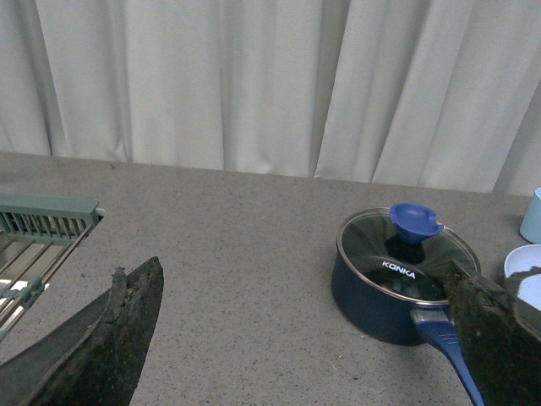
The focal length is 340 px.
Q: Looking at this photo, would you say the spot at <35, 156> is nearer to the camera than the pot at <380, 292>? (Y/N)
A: N
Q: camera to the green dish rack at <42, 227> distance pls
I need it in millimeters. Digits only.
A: 614
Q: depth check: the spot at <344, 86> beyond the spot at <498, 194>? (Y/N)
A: N
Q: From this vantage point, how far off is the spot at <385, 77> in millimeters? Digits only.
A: 617
